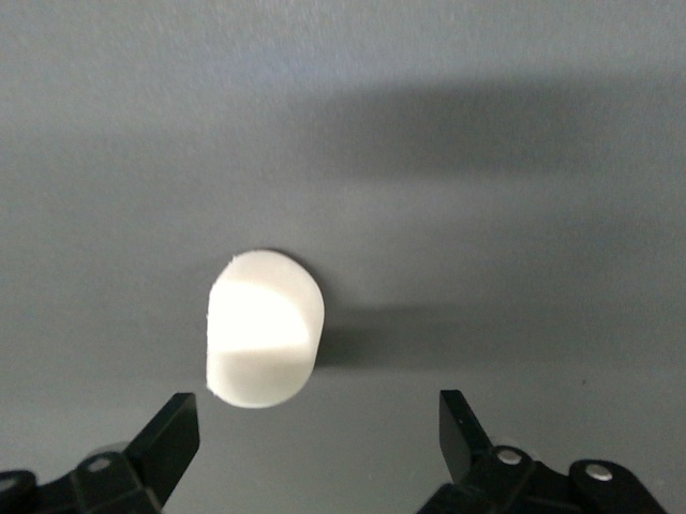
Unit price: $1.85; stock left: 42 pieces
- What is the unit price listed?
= $1.85
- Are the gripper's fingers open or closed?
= Open, with a wide gap
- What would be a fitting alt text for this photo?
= A rounded white object sits on a plain grey surface near two black gripper fingers.
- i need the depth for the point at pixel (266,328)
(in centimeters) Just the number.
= 15.8
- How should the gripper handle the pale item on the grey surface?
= Line the fingers up on either side of it and close them gently, in case it is soft.
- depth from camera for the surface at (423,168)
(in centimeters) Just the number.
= 15.6
